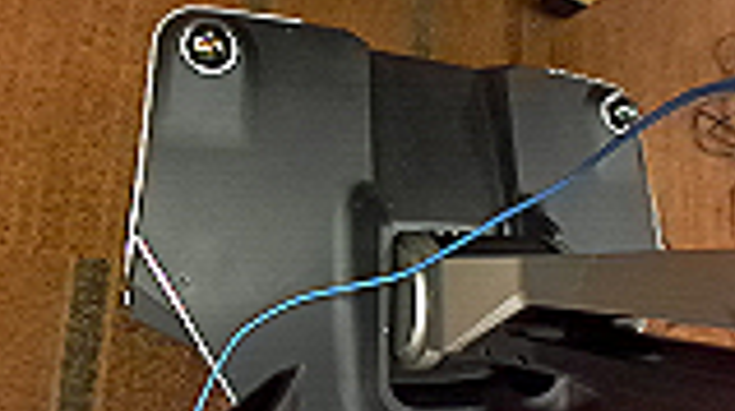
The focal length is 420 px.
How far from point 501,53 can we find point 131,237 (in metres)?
0.803

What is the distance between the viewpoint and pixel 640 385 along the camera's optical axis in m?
0.208

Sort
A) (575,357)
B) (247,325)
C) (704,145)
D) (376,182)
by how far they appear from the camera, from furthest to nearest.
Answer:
(704,145)
(376,182)
(247,325)
(575,357)

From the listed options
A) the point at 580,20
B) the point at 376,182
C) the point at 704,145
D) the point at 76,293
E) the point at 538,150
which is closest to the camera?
the point at 376,182

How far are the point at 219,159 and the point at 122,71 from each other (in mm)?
381

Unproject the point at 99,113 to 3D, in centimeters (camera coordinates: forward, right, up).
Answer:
(64.0, -41.0, 14.2)

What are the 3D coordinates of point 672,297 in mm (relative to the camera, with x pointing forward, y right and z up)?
(188, 136, -41)

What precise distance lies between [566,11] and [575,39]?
66 millimetres

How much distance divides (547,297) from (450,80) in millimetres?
391

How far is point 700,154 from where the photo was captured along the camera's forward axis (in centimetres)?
108.8

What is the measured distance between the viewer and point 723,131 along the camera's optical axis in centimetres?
112.3

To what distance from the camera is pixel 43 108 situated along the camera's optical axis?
61.9 centimetres

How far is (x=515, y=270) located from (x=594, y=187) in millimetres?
358

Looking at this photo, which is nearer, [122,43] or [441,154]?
[441,154]

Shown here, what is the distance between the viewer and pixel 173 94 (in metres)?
0.404

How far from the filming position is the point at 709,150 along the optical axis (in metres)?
1.101

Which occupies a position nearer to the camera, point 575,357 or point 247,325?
point 575,357

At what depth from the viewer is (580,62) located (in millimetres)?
961

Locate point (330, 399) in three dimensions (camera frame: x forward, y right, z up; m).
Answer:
(0.378, -0.034, -0.176)

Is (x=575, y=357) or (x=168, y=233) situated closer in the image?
(x=575, y=357)

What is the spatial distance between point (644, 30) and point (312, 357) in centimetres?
114.3

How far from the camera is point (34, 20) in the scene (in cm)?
62.2

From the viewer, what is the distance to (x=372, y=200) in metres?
0.427
